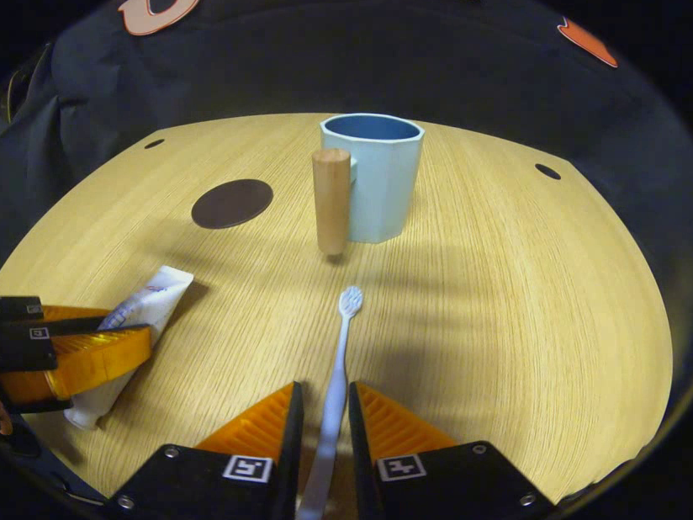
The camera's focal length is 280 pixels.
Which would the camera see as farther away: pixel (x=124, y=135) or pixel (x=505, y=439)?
Pixel (x=124, y=135) is further away.

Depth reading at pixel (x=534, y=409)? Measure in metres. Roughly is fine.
I'd say 0.15 meters.

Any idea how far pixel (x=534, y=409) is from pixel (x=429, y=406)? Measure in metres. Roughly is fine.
approx 0.10 meters

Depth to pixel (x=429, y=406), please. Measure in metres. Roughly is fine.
That's 0.16 meters.

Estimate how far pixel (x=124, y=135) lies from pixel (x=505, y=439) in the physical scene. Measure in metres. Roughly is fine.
1.01 meters or so.

